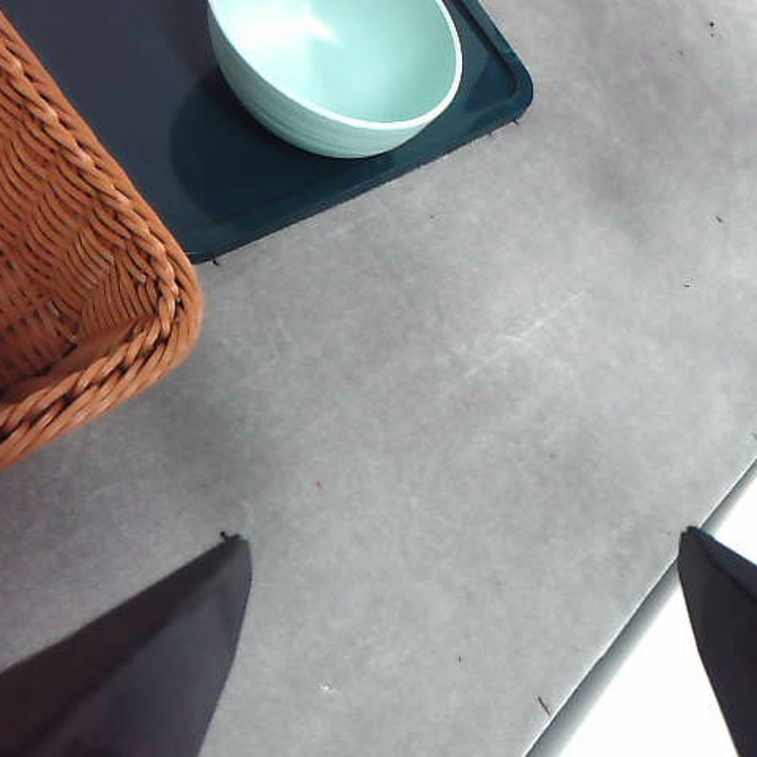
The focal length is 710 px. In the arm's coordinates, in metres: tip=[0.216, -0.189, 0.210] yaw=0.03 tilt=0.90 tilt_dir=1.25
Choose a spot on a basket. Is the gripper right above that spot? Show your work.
Basket: pixel (44, 302)
Going straight down, the gripper lands at: (276, 659)
Error right in the image: about -0.106 m
Error up in the image: about 0.122 m
Image right, in the arm's axes = (cos(yaw), sin(yaw)) = (cos(0.03), sin(0.03)) = (1.000, 0.030)
Image up, in the arm's axes = (-sin(yaw), cos(yaw)) = (-0.030, 1.000)
Move = error right * image right + error up * image up = -0.106 * (1.000, 0.030) + 0.122 * (-0.030, 1.000) = (-0.110, 0.119) m
Target = tip + move = (0.216, -0.189) + (-0.110, 0.119) = (0.106, -0.070) m
Distance to move = sqrt((-0.110)^2 + 0.119^2) = 0.162 m
Lined up (within 0.02 m)? 0.162 >= 0.02, so no
